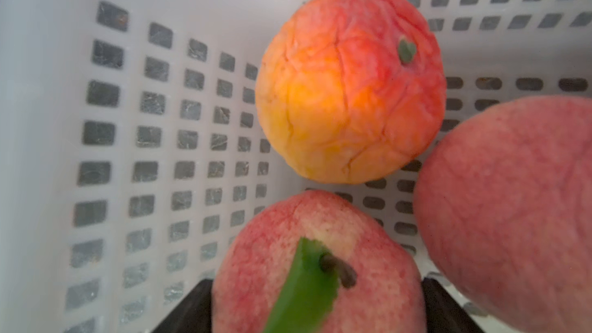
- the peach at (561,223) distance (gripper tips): 7 centimeters.
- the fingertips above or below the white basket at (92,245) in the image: Below.
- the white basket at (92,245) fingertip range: 7 centimeters.
